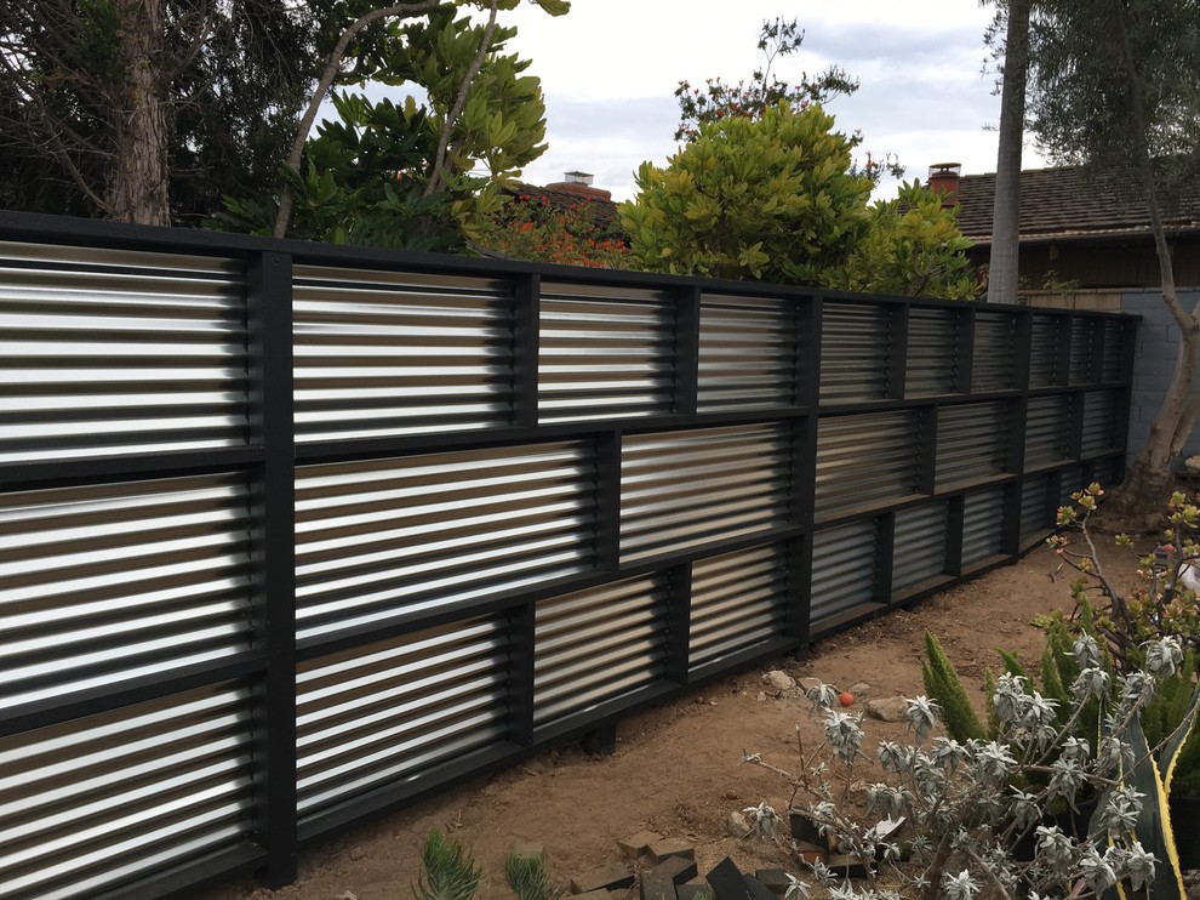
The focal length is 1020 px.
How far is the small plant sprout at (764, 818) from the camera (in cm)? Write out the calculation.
Edge pixels: (744, 819), (781, 819)
Actual size ≈ 9.8 cm
Apparent size = 781 - 744 = 37 px
Depth = focal length × actual size / apparent size = 1020 × 9.8 / 37 = 270.2 cm
